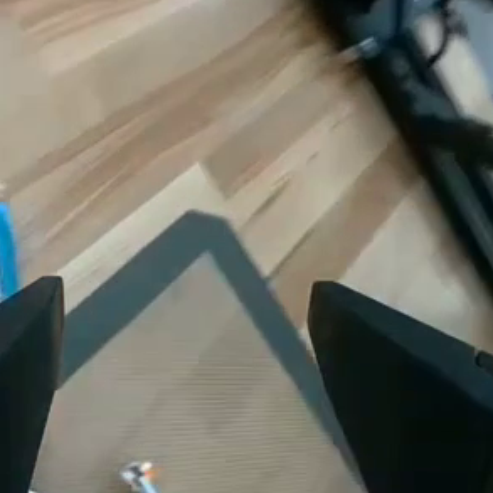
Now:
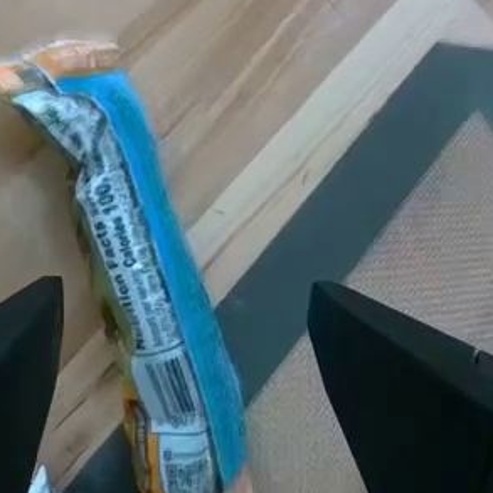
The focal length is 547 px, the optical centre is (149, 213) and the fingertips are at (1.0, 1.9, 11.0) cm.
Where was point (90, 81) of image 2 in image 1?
out of view
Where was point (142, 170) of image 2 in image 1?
[5, 259]
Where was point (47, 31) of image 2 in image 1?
out of view
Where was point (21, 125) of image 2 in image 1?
out of view
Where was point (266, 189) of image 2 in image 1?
[78, 276]
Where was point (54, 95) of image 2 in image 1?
out of view
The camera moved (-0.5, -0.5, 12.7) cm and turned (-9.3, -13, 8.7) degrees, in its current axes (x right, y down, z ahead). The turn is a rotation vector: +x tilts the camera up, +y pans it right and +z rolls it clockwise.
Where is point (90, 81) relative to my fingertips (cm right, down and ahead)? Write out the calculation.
Match in image 1: out of view, so can't triangulate
Estimated depth: about 13.0 cm
Right of the camera = (x - centre x) * depth / focal length = (90 - 149) * 13.0 / 547 = -1.4 cm
Down from the camera = (y - centre y) * depth / focal length = (81 - 213) * 13.0 / 547 = -3.1 cm
Offset = (right, down, depth) - fingertips = (-1.4, -3.1, 13.0) - (1.0, 1.9, 11.0) = (-2.4, -5.0, 2.0) cm
Between the fingers? no
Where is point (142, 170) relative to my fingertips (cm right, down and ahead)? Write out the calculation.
Match in image 1: (5, 259)
Lens distortion: small, but the point shifts too little to triangulate reliably
Estimated depth: about 12.2 cm
Right of the camera = (x - centre x) * depth / focal length = (142 - 149) * 12.2 / 547 = -0.2 cm
Down from the camera = (y - centre y) * depth / focal length = (170 - 213) * 12.2 / 547 = -1.0 cm
Offset = (right, down, depth) - fingertips = (-0.2, -1.0, 12.2) - (1.0, 1.9, 11.0) = (-1.2, -2.9, 1.2) cm
Between the fingers? no
